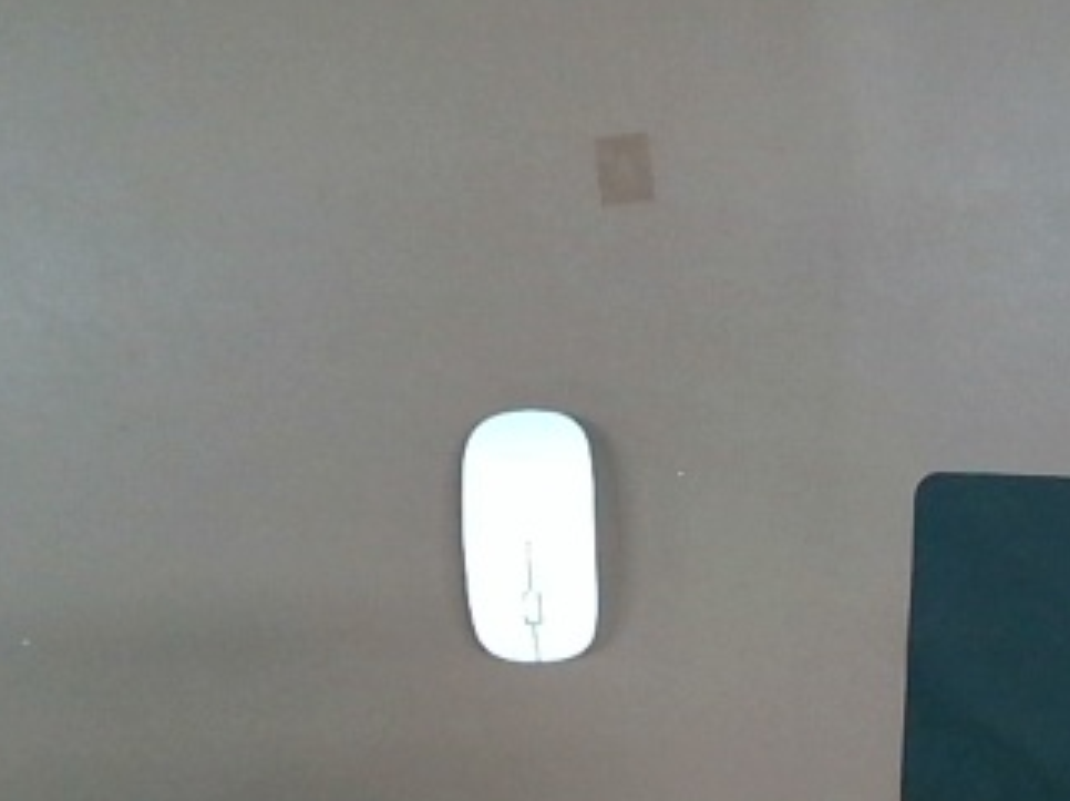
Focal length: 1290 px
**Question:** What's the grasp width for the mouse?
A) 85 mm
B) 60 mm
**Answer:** B)

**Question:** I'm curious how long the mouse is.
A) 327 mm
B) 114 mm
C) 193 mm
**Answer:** B)

